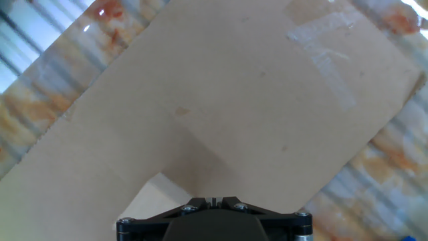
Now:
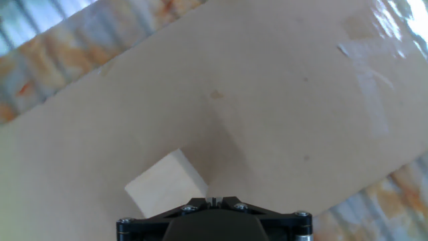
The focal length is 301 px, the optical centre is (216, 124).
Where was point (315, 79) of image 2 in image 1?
[273, 70]
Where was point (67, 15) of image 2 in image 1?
[21, 71]
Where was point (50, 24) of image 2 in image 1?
[7, 84]
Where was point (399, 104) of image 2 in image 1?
[359, 72]
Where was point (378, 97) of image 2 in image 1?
[337, 71]
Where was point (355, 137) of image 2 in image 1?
[326, 115]
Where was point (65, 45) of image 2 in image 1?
[26, 101]
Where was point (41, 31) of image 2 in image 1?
[0, 93]
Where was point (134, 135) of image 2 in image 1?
[113, 170]
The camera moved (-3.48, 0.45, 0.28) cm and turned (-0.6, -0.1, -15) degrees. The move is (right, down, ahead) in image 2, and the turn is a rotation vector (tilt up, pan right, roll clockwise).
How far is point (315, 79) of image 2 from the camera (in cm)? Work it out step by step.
Match in image 1: (273, 70)
Lens distortion: small
With the camera's turn undone = (273, 70) rotated by (0.6, 0.1, 15) degrees = (286, 83)
Disparity in x = 286 - 315 = -29 px
Pixels from centre = 286 - 216 = 70 px
Depth = (focal length * move right - pixels from centre * move ahead) / disparity = (301 * (-3.48) - 70 * 0.28) / (-29) = (-1047.48 - 19.6) / (-29) = -1067.08 / (-29) = 36.8 cm
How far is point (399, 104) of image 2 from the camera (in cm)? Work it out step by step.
Match in image 1: (359, 72)
Lens distortion: small
With the camera's turn undone = (359, 72) rotated by (0.6, 0.1, 15) degrees = (369, 108)
Disparity in x = 369 - 399 = -30 px
Pixels from centre = 369 - 216 = 153 px
Depth = (focal length * move right - pixels from centre * move ahead) / disparity = (301 * (-3.48) - 153 * 0.28) / (-30) = (-1047.48 - 42.84) / (-30) = -1090.32 / (-30) = 36.3 cm
